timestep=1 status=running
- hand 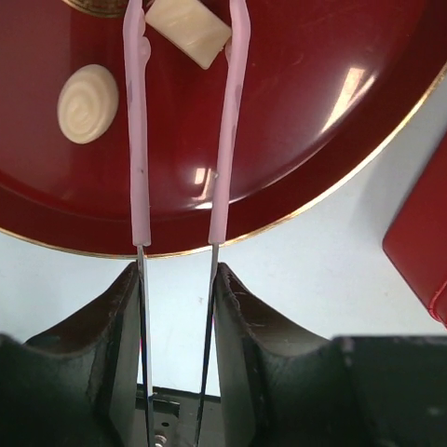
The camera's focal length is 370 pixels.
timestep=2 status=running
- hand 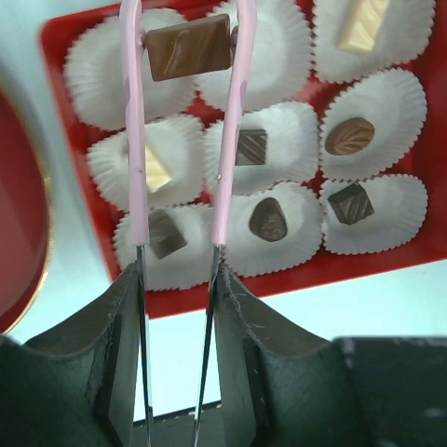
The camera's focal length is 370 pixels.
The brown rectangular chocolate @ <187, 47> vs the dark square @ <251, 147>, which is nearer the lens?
The brown rectangular chocolate
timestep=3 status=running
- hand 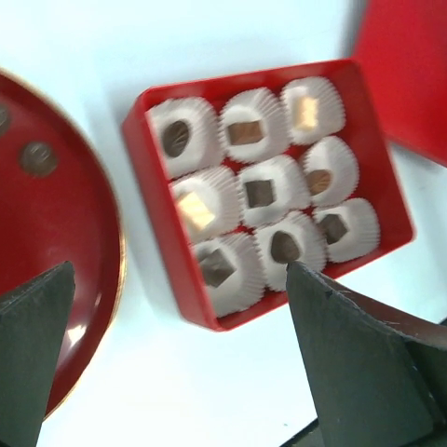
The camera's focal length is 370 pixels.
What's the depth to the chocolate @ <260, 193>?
36.1 centimetres
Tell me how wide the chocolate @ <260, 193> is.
2.6 centimetres
